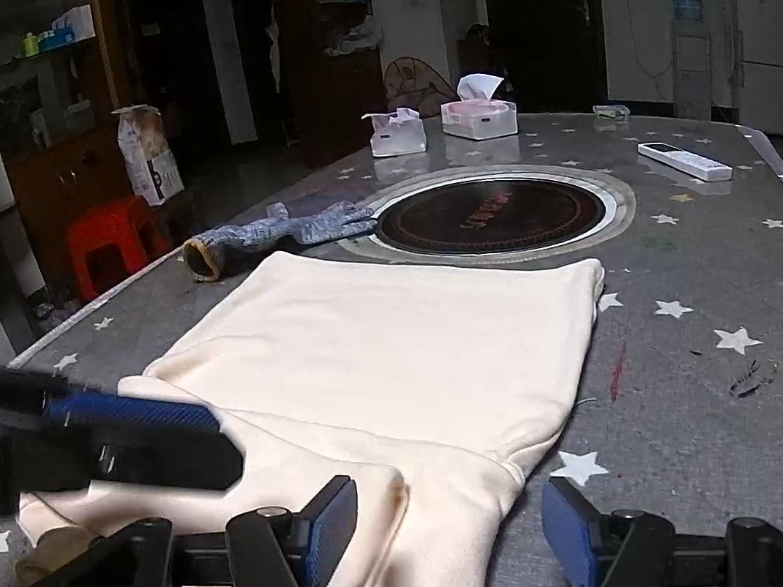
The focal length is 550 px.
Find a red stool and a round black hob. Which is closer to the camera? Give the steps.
Red stool: at (124, 227), depth: about 170.7 cm
Round black hob: at (470, 217), depth: about 53.8 cm
Depths: 53.8 < 170.7
Closer to the camera: round black hob
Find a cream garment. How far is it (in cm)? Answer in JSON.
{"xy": [425, 382], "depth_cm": 29.5}
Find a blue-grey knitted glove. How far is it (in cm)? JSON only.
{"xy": [344, 220], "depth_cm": 54.4}
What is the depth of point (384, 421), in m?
0.27
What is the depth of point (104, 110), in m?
1.93
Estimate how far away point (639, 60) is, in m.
4.03
